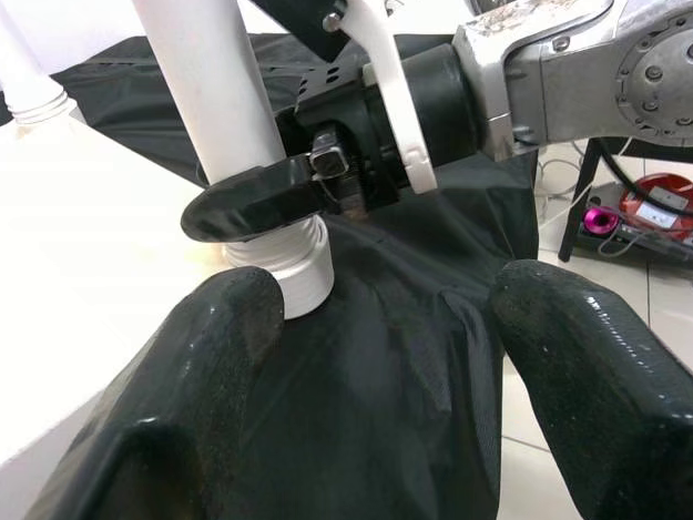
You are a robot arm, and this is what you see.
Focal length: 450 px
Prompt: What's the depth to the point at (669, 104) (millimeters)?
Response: That's 150 mm.

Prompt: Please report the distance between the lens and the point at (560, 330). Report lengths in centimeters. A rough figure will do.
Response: Close to 7 cm.

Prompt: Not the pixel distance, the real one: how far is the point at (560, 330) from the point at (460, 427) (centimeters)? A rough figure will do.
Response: Roughly 14 cm in a straight line.

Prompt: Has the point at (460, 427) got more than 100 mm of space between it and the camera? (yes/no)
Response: yes

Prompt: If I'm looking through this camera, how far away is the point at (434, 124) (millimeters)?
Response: Roughly 172 mm from the viewpoint.

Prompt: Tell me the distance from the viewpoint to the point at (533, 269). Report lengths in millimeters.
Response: Roughly 87 mm from the viewpoint.

